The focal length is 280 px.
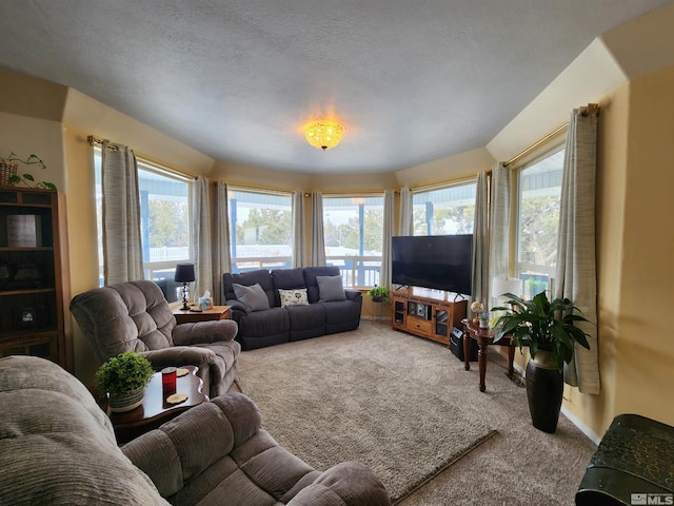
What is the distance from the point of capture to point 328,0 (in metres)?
1.41

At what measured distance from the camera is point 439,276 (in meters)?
4.11

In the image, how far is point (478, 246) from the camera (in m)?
3.86

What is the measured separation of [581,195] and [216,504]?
9.15ft

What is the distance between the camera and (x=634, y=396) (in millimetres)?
1781

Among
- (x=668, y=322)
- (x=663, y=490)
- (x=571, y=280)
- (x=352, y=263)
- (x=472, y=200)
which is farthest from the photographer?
(x=352, y=263)

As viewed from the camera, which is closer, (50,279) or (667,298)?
(667,298)

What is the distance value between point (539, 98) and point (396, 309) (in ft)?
10.6

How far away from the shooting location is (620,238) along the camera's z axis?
1.84m

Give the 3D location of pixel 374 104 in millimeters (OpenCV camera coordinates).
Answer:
(333, -1319, 2506)

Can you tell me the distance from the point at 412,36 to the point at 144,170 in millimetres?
3265

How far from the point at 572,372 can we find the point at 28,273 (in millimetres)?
4243

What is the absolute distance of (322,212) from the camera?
17.3 ft

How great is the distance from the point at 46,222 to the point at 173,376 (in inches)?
67.6

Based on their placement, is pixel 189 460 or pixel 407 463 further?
pixel 407 463

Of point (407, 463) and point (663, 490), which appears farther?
point (407, 463)

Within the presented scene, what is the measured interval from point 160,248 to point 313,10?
3.33 meters

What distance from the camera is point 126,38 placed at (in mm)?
1689

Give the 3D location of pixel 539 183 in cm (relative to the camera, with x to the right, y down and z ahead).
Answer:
(219, -74, 303)

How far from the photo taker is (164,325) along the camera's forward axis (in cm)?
264

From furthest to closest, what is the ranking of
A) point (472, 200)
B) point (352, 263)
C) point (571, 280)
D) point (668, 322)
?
point (352, 263)
point (472, 200)
point (571, 280)
point (668, 322)

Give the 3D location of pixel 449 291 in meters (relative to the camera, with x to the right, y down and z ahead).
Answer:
(1.59, 0.54, 3.98)

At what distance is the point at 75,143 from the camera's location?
2.55 meters
